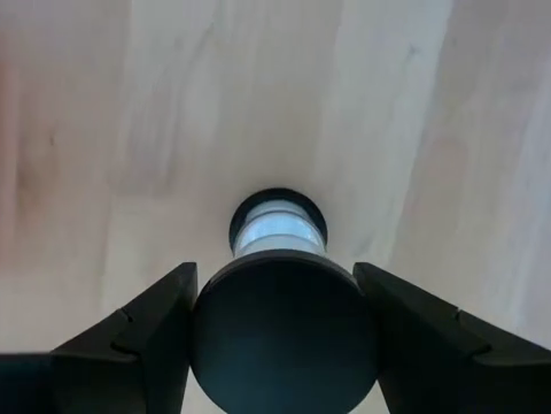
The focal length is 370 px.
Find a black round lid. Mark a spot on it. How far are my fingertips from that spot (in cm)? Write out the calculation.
Where the fingertips would meet: pixel (275, 276), depth ≈ 11.0 cm
Black round lid: pixel (285, 350), depth ≈ 8.7 cm
Ahead = object depth − fingertip depth = 8.7 − 11.0 = -2.3 cm
Right of the fingertips ≈ 0.0 cm
Down from the fingertips ≈ 1.3 cm
Distance = √(ahead² + right² + down²) = √((-2.3)² + 0.0² + 1.3²) = 2.6 cm
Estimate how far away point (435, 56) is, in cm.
16.3
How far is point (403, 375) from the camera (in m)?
0.08
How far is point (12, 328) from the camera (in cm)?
20.0
